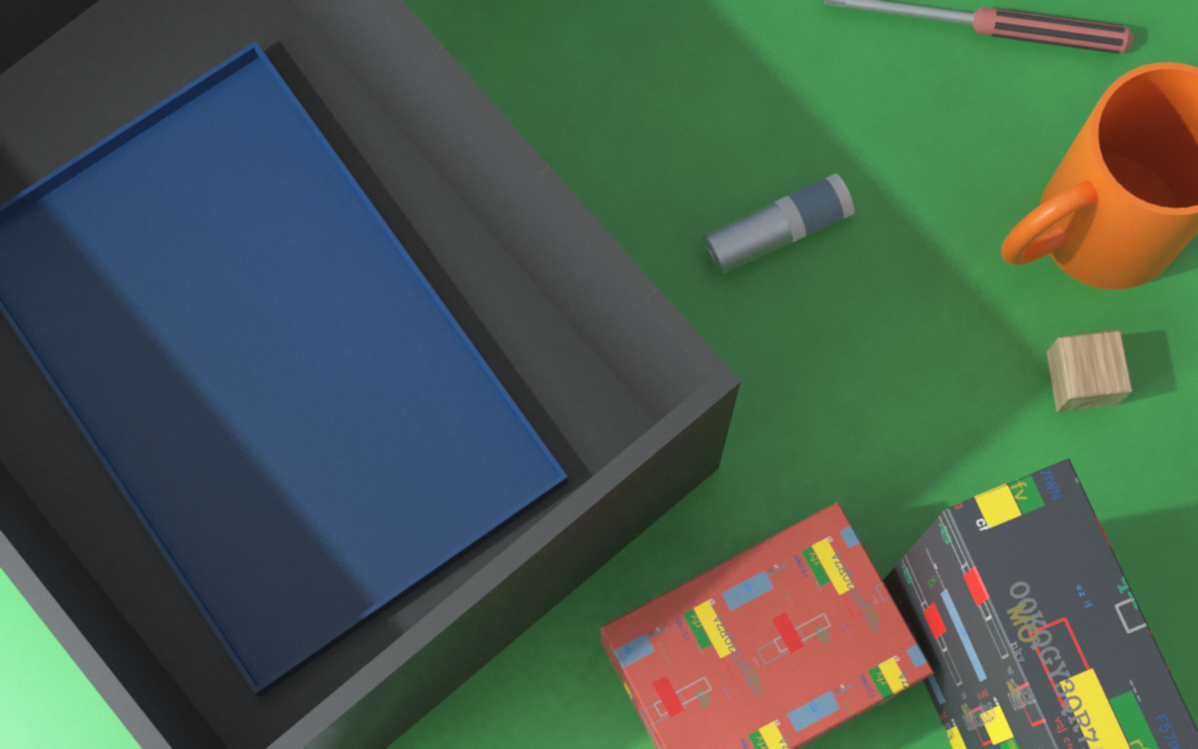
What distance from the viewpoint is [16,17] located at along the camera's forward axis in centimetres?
98.2

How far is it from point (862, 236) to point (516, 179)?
0.704ft

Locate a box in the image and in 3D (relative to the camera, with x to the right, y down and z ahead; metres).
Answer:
(767,644), at (0.071, 0.114, 0.884)

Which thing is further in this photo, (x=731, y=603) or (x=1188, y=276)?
(x=1188, y=276)

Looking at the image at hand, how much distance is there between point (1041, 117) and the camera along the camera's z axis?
1.008m

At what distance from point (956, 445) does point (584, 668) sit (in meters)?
0.201

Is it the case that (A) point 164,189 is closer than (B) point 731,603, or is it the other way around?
(B) point 731,603

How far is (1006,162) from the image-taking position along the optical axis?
1.003m

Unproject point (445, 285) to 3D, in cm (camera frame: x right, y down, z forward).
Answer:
(-7.2, -4.2, 98.7)

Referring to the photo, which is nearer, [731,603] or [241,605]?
[731,603]

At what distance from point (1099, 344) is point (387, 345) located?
1.075ft

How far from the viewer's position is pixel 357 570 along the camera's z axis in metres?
0.951

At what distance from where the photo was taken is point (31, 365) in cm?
97.8

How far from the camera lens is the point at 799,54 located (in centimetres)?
101.7

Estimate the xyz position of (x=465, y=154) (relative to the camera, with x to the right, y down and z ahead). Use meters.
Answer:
(-0.058, -0.096, 0.906)

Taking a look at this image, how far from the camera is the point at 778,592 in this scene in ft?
2.918

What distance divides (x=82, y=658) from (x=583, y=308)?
27.2 centimetres

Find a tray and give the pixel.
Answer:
(263, 368)

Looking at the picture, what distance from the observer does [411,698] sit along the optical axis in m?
0.867
